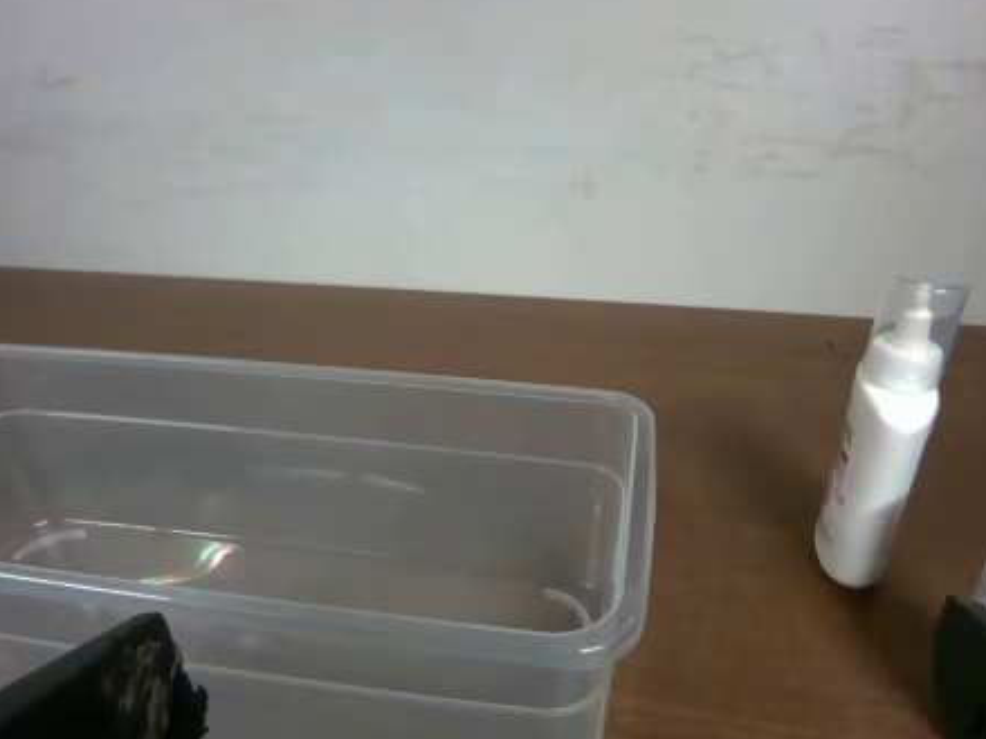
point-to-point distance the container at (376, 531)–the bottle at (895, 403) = 0.235 metres.
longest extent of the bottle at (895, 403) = 0.138 metres.
